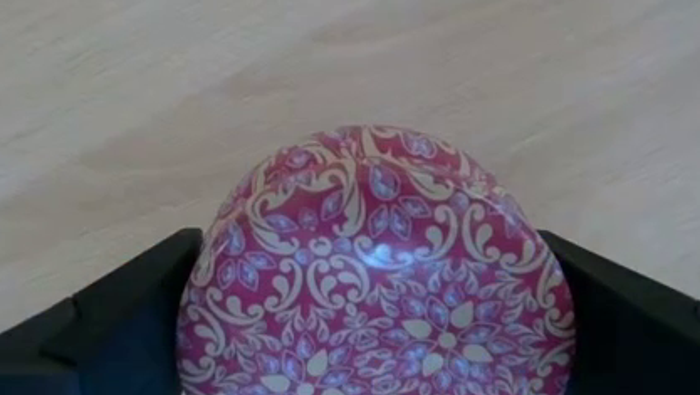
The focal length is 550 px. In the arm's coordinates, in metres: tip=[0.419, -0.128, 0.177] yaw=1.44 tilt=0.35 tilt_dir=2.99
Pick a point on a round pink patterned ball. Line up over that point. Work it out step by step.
Round pink patterned ball: pixel (371, 300)
Going straight down, the gripper lands at: (371, 255)
Error right in the picture ~ -0.004 m
Error up in the picture ~ -0.002 m
Picture right, in the arm's axes = (cos(yaw), sin(yaw)) = (cos(1.44), sin(1.44)) = (0.130, 0.991)
Picture up, in the arm's axes = (-sin(yaw), cos(yaw)) = (-0.991, 0.130)
Move = error right * picture right + error up * picture up = -0.004 * (0.130, 0.991) + (-0.002) * (-0.991, 0.130) = (0.001, -0.004) m
New position = tip + move = (0.419, -0.128) + (0.001, -0.004) = (0.420, -0.132) m
Length of the move = sqrt(0.001**2 + (-0.004)**2) = 0.004 m
Lined up already (within 0.02 m)? 0.004 < 0.02, so yes
